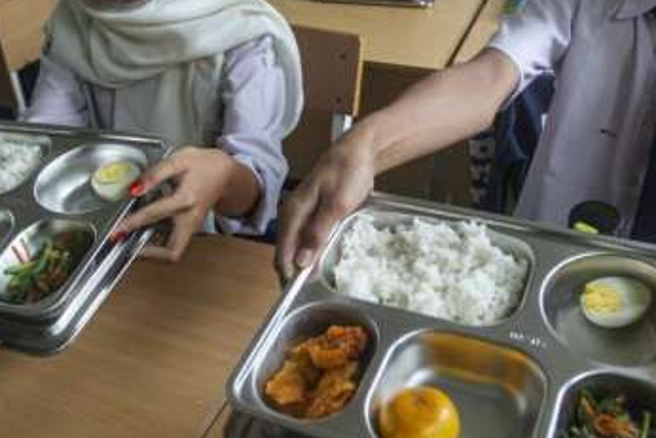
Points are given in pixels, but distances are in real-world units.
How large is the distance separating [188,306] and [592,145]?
90 cm

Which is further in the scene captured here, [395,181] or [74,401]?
[395,181]

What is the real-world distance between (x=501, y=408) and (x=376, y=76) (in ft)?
4.83

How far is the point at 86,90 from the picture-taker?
1.52m

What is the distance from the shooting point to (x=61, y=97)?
148 centimetres

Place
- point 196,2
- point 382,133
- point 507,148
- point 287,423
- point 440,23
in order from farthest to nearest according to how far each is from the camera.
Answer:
1. point 440,23
2. point 507,148
3. point 196,2
4. point 382,133
5. point 287,423

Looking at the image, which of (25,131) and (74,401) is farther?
(25,131)

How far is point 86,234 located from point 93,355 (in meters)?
0.18

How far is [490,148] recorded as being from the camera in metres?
1.80

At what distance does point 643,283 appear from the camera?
2.86 feet

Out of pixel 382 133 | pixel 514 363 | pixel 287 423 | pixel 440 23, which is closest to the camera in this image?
pixel 287 423

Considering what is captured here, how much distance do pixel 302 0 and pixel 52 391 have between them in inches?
73.1

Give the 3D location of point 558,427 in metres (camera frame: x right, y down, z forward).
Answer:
(0.23, 0.21, 0.75)

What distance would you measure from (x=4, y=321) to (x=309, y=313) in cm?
42

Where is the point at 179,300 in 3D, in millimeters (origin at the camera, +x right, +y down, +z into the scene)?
(-249, 134, 1068)

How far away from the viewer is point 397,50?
2045mm

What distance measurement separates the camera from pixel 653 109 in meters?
1.35

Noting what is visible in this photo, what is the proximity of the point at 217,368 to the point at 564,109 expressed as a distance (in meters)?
0.91

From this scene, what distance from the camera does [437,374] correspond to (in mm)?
866

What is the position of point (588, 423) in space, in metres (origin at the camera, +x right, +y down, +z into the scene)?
(0.26, 0.21, 0.76)

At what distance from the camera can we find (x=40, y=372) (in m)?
0.95

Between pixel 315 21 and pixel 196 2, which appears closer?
pixel 196 2

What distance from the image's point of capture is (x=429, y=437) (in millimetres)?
732
